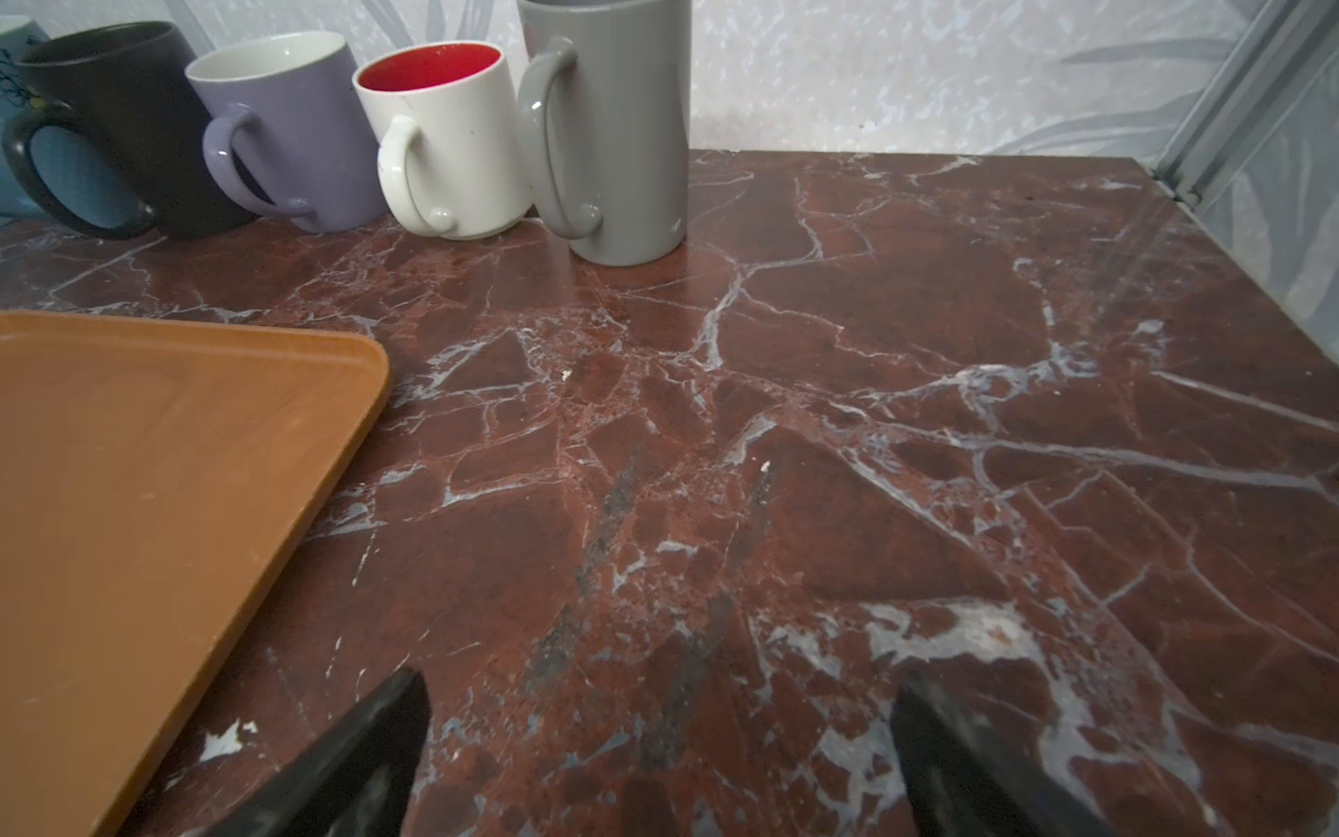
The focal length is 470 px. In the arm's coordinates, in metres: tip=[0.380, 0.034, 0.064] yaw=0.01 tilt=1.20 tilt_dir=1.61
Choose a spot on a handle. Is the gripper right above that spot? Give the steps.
Handle: pixel (555, 59)
Where the gripper would land: (657, 746)
Offset right in the picture ~ -0.034 m
Offset up in the picture ~ 0.206 m
Picture right, in the arm's axes = (cos(yaw), sin(yaw)) = (cos(0.01), sin(0.01)) = (1.000, 0.010)
Picture up, in the arm's axes = (-sin(yaw), cos(yaw)) = (-0.010, 1.000)
Move = offset right * picture right + offset up * picture up = -0.034 * (1.000, 0.010) + 0.206 * (-0.010, 1.000) = (-0.036, 0.206) m
Goal = tip + move = (0.380, 0.034) + (-0.036, 0.206) = (0.344, 0.240) m
Distance to move = sqrt((-0.036)**2 + 0.206**2) = 0.209 m
Lined up (within 0.02 m)? 0.209 >= 0.02, so no
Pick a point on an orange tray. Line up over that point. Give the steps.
Orange tray: pixel (183, 434)
Where the gripper would land: (657, 746)
Offset right in the picture ~ -0.211 m
Offset up in the picture ~ 0.114 m
Picture right, in the arm's axes = (cos(yaw), sin(yaw)) = (cos(0.01), sin(0.01)) = (1.000, 0.010)
Picture up, in the arm's axes = (-sin(yaw), cos(yaw)) = (-0.010, 1.000)
Move = offset right * picture right + offset up * picture up = -0.211 * (1.000, 0.010) + 0.114 * (-0.010, 1.000) = (-0.212, 0.112) m
Goal = tip + move = (0.380, 0.034) + (-0.212, 0.112) = (0.168, 0.146) m
Distance to move = sqrt((-0.212)**2 + 0.112**2) = 0.240 m
Lined up to begin with (within 0.02 m)? 0.240 >= 0.02, so no
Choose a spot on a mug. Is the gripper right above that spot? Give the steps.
Mug: pixel (439, 94)
Where the gripper would land: (657, 746)
Offset right in the picture ~ -0.104 m
Offset up in the picture ~ 0.254 m
Picture right, in the arm's axes = (cos(yaw), sin(yaw)) = (cos(0.01), sin(0.01)) = (1.000, 0.010)
Picture up, in the arm's axes = (-sin(yaw), cos(yaw)) = (-0.010, 1.000)
Move = offset right * picture right + offset up * picture up = -0.104 * (1.000, 0.010) + 0.254 * (-0.010, 1.000) = (-0.107, 0.253) m
Goal = tip + move = (0.380, 0.034) + (-0.107, 0.253) = (0.273, 0.287) m
Distance to move = sqrt((-0.107)**2 + 0.253**2) = 0.275 m
Lined up (within 0.02 m)? 0.275 >= 0.02, so no
